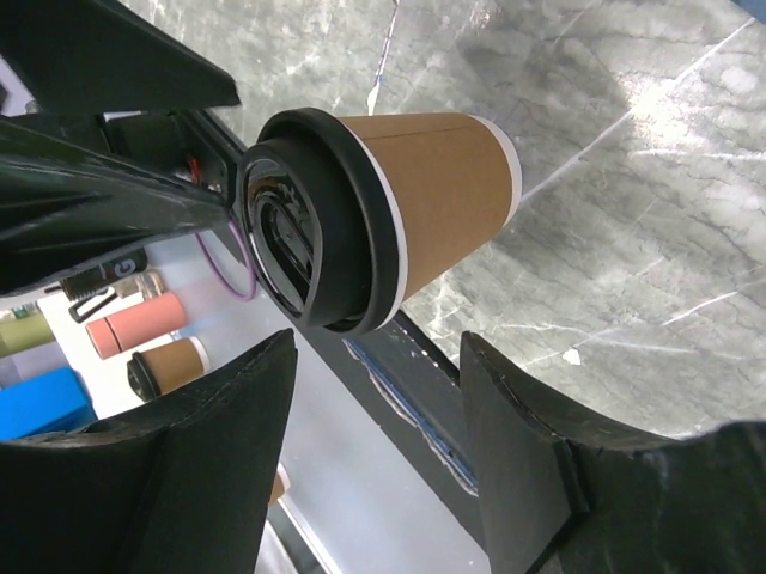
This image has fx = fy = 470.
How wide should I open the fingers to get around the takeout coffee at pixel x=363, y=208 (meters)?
0.078

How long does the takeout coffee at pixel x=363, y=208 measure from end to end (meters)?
0.112

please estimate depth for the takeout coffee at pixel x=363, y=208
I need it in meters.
0.147

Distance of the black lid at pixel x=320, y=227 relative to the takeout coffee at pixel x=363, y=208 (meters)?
0.015

